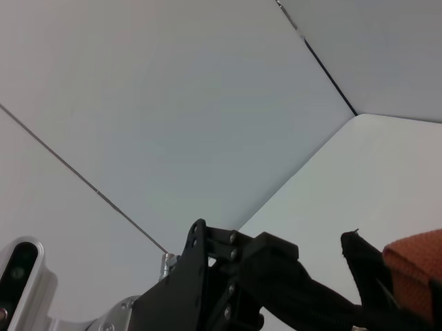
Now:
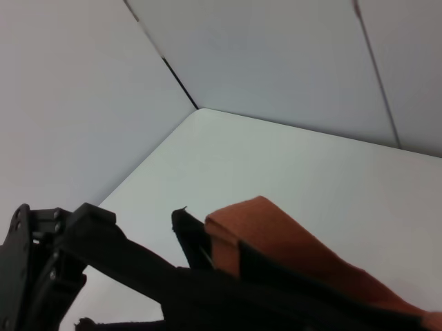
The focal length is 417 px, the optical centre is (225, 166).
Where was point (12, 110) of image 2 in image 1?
[178, 130]
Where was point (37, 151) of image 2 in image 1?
[198, 167]
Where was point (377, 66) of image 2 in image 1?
out of view
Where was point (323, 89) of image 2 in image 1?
out of view
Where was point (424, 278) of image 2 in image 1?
out of view
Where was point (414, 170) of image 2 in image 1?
out of view
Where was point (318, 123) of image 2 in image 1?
out of view
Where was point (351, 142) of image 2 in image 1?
out of view
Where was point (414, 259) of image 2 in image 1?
out of view
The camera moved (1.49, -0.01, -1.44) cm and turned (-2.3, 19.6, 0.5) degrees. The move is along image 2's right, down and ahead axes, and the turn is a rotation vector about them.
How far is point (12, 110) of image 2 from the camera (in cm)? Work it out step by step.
In image 1: (178, 130)
Lens distortion: small
With the camera's turn undone = (178, 130) rotated by (2.3, -19.6, -0.5) degrees = (20, 109)
Disparity in x = 20 - 12 = 8 px, too small to triangulate
Depth by eye ≈ 58.7 cm
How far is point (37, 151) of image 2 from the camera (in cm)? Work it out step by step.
In image 1: (198, 167)
Lens distortion: small
With the camera's turn undone = (198, 167) rotated by (2.3, -19.6, -0.5) degrees = (45, 150)
Disparity in x = 45 - 37 = 8 px, too small to triangulate
Depth by eye ≈ 62.5 cm
